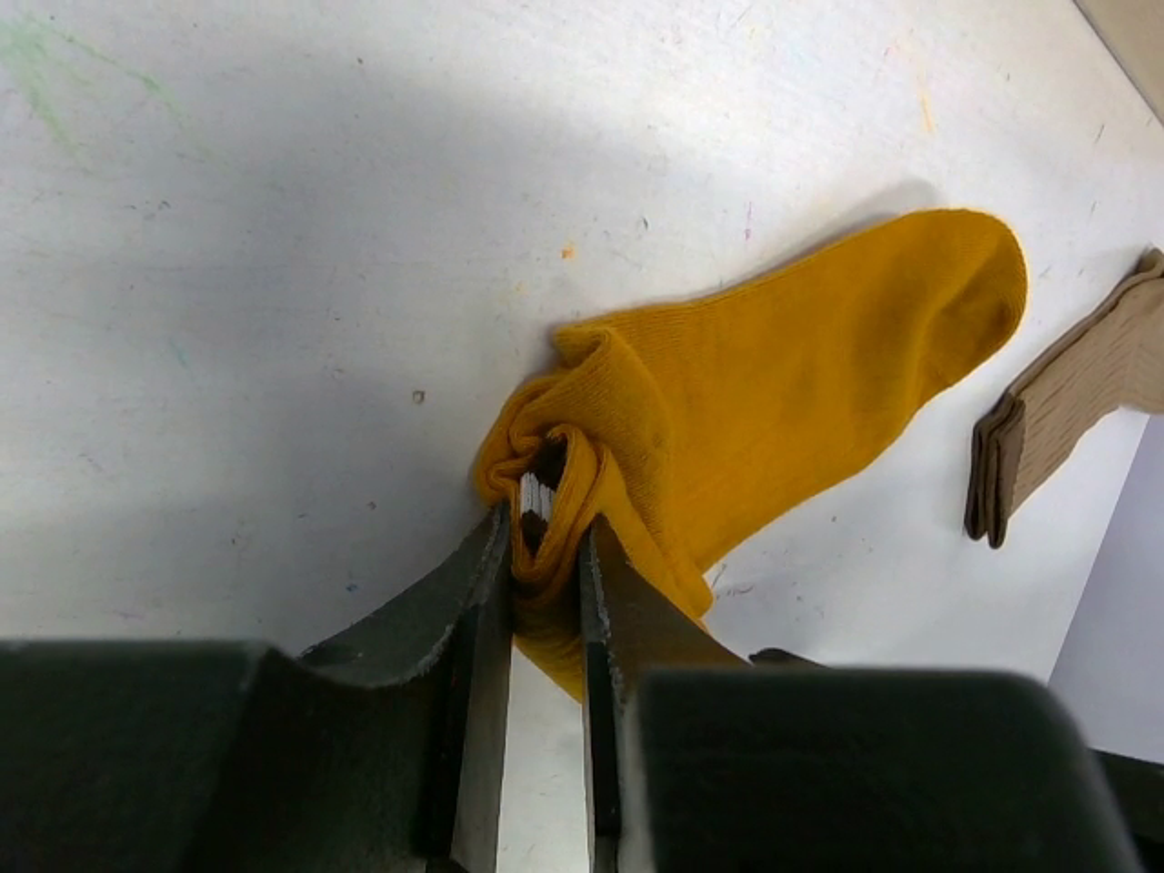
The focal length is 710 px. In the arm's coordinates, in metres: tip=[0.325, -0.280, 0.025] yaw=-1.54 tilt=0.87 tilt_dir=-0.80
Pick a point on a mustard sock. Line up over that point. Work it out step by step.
Mustard sock: pixel (701, 417)
Spot straight below the gripper: (548, 523)
Gap right in the image ≈ 0.054 m
Gap up in the image ≈ 0.011 m
Image right, in the arm's axes = (cos(yaw), sin(yaw)) = (cos(-1.54), sin(-1.54)) = (0.031, -1.000)
Image up, in the arm's axes = (-sin(yaw), cos(yaw)) = (1.000, 0.031)
Move = gap right * image right + gap up * image up = 0.054 * (0.031, -1.000) + 0.011 * (1.000, 0.031) = (0.013, -0.054) m
New position = tip + move = (0.325, -0.280) + (0.013, -0.054) = (0.338, -0.334) m
Distance to move = sqrt(0.013^2 + (-0.054)^2) = 0.056 m
Lined up before the move (within 0.02 m)? 0.056 >= 0.02, so no
